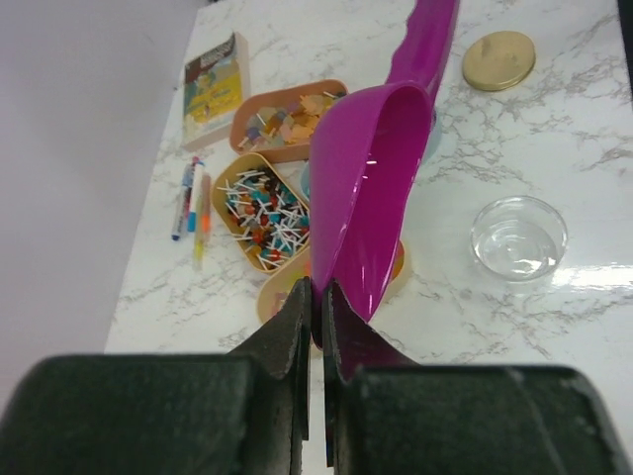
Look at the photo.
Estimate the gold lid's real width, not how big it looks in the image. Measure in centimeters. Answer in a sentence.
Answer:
A gripper closing on the gold lid needs an opening of about 8.3 cm.
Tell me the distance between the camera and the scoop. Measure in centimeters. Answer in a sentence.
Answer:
The scoop sits 14.1 cm from the camera.
